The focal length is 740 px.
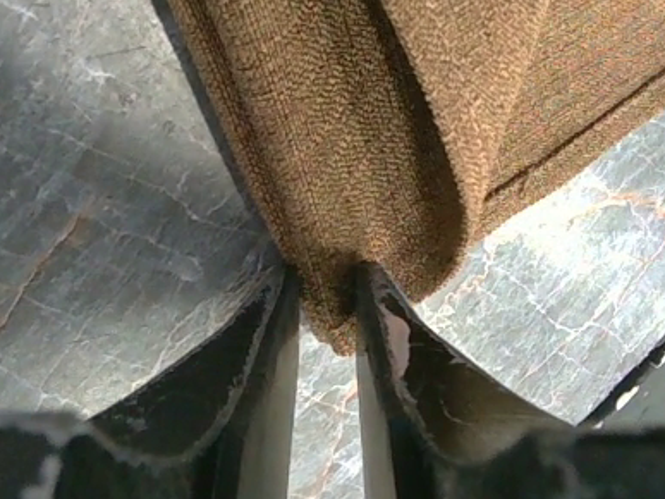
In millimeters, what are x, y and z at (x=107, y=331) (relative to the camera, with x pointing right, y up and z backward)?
(-41, -15, -136)

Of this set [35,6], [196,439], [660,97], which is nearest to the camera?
[196,439]

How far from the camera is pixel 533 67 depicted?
0.525ft

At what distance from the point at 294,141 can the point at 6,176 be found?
4.7 centimetres

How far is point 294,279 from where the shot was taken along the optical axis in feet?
0.46

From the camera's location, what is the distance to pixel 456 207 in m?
0.15

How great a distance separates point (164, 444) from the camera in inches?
2.72

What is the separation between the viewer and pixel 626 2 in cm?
16.7

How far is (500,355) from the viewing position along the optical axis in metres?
0.21

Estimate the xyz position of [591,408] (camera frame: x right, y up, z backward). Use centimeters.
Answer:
(8.6, -5.2, -25.1)

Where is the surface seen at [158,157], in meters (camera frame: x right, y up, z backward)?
(-0.030, 0.016, -0.126)

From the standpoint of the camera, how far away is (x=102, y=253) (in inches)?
5.07

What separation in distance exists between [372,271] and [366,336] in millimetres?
31

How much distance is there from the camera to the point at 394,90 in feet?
0.45

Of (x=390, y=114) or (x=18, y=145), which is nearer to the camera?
(x=18, y=145)

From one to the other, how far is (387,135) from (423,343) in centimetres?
5.1

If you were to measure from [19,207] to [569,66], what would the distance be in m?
0.12

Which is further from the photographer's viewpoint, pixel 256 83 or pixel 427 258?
pixel 427 258

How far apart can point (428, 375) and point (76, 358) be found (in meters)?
0.07

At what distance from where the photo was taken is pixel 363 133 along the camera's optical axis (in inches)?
5.36

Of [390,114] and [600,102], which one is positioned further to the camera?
[600,102]

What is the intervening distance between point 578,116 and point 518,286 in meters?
0.05

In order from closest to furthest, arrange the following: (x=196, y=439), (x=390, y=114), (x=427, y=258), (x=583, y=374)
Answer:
(x=196, y=439)
(x=390, y=114)
(x=427, y=258)
(x=583, y=374)
